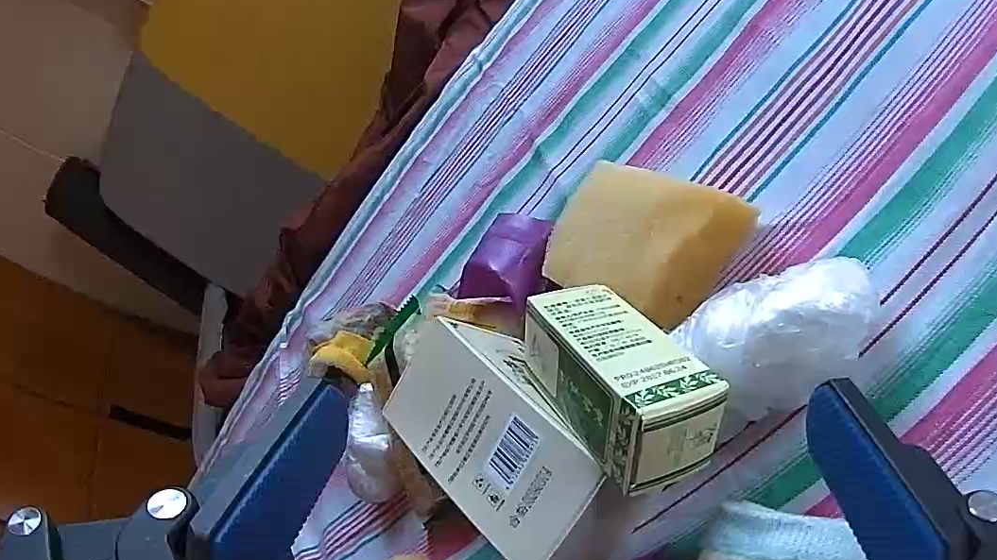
### If a horizontal line swept up the image from its bottom edge, which would it touch first, the purple packet at column 506, row 262 or the barcode? Return JSON.
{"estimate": "the barcode"}

### If the photo is rotated 90 degrees clockwise, which ends up farther left: the barcode or the purple packet at column 506, row 262? Return JSON.
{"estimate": "the barcode"}

